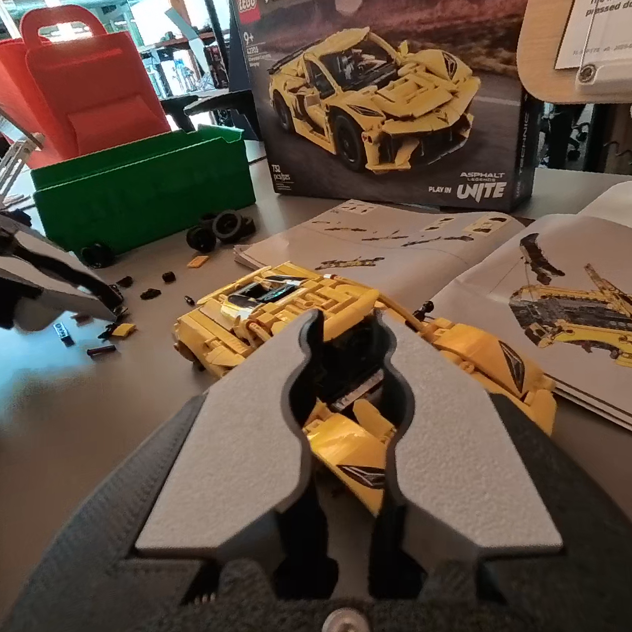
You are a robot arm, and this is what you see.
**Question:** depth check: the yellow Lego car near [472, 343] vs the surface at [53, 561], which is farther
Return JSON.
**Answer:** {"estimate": "yellow Lego car near [472, 343]"}

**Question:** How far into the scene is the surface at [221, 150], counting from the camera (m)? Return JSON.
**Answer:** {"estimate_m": 0.617}

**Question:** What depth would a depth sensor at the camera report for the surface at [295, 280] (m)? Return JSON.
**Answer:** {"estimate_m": 0.281}

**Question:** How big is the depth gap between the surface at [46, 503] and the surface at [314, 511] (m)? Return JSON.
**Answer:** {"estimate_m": 0.049}

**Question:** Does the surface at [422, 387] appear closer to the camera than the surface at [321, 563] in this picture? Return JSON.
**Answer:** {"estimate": true}

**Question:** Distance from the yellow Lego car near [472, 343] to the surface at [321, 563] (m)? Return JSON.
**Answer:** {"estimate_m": 0.136}

